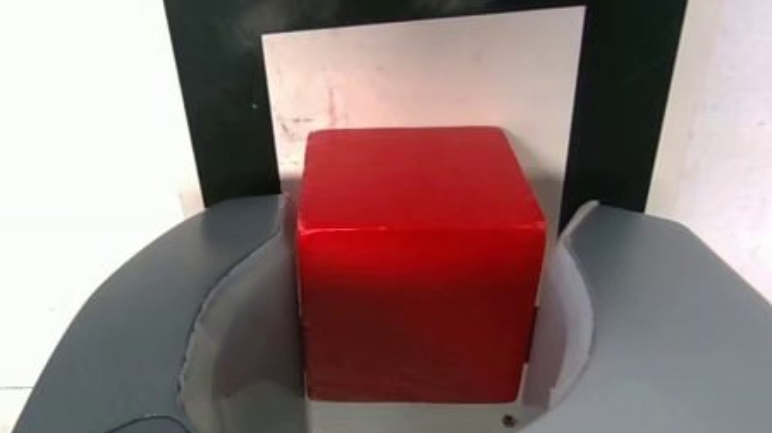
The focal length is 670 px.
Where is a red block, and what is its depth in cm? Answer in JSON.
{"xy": [422, 224], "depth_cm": 10.5}
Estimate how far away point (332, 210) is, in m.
0.11
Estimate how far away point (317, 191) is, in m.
0.12
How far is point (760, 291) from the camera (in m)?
0.15
